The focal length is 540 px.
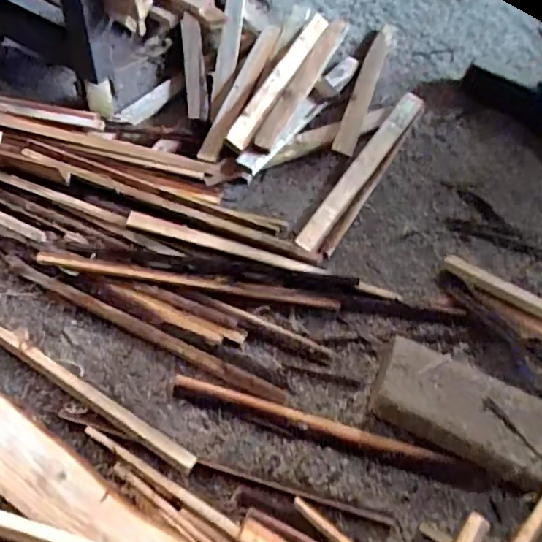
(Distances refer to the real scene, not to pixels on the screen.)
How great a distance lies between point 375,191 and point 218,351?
0.445 metres

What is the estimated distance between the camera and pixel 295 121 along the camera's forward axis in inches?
42.14

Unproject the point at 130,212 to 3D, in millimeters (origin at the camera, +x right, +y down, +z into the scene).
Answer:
(-238, -99, 913)

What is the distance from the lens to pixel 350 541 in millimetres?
716

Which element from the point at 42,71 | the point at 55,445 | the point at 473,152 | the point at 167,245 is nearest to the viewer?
the point at 55,445

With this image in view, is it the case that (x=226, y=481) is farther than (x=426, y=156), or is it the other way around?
(x=426, y=156)

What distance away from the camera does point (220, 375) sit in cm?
83.1

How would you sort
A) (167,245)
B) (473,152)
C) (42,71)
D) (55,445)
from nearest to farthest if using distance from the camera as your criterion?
1. (55,445)
2. (167,245)
3. (42,71)
4. (473,152)

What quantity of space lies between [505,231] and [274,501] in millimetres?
655

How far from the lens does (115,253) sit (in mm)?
875

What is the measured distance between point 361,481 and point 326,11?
0.944 meters

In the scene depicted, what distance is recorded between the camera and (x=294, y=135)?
41.49 inches

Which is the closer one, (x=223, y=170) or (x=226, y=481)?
(x=226, y=481)

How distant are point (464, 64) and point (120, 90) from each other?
2.536 feet

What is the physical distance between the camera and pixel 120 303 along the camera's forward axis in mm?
857

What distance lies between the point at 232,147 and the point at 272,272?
9.50 inches

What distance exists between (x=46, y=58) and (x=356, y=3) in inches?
25.47

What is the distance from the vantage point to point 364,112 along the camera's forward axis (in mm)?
1140

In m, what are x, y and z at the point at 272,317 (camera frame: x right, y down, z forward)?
(0.003, 0.077, 0.894)

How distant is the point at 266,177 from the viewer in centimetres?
102.2

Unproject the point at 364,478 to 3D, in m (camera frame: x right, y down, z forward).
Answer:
(0.133, 0.298, 0.774)

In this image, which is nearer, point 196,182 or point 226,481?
point 226,481

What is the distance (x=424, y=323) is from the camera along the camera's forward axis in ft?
2.988
